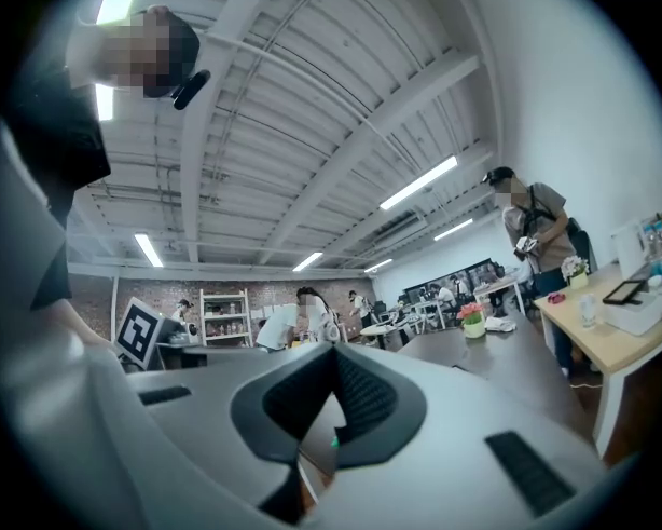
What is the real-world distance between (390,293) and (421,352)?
5022 mm

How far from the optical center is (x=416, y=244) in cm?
503.6

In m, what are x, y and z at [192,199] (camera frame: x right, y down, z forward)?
(-1.699, -0.787, 1.555)

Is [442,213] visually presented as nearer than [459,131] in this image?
No

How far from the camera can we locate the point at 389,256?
5479 mm

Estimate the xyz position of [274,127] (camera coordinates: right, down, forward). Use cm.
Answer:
(-62.3, -147.5, 138.8)

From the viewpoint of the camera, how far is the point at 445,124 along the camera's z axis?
1523mm

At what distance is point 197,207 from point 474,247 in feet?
21.476

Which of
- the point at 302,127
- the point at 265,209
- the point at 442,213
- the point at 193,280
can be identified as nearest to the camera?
the point at 302,127

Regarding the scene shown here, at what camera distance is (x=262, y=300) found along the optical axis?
425.5 cm

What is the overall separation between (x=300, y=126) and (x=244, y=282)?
3.885m

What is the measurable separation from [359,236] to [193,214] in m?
3.210

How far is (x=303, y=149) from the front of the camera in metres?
1.738

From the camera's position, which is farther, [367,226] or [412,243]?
[412,243]

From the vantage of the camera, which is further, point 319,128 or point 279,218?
point 279,218

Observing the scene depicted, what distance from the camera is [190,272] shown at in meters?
3.187

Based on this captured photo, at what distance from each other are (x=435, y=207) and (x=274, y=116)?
4211 mm

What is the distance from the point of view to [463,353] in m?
0.578

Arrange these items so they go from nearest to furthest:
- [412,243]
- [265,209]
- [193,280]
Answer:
[265,209]
[193,280]
[412,243]

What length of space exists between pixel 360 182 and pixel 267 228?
6.583 feet

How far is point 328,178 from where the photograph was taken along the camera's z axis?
1.927 m

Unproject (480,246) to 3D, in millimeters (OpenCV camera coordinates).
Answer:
(4390, -507, 3740)

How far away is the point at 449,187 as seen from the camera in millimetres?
3006
